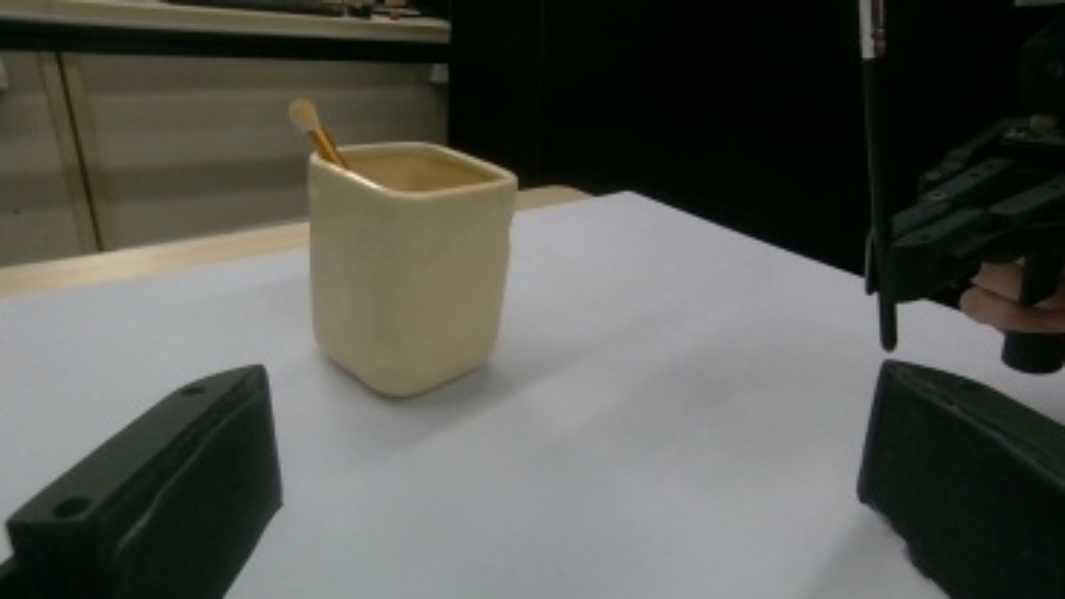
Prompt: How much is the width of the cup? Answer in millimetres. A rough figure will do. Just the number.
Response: 97

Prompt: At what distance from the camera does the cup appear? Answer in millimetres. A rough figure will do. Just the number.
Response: 267

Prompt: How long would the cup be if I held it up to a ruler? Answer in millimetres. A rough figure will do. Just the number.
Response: 138

